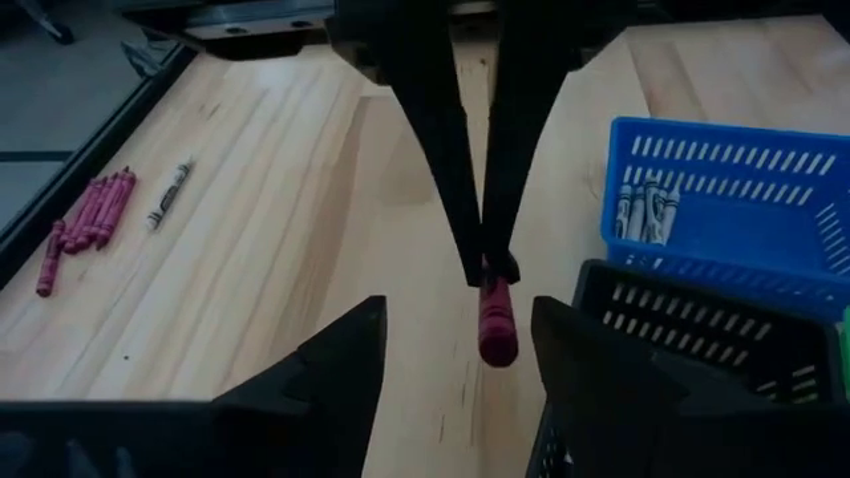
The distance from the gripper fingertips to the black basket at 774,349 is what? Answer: 197 mm
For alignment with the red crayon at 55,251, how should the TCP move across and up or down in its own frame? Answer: left by 323 mm and down by 73 mm
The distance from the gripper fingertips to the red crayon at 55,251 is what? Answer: 405 mm
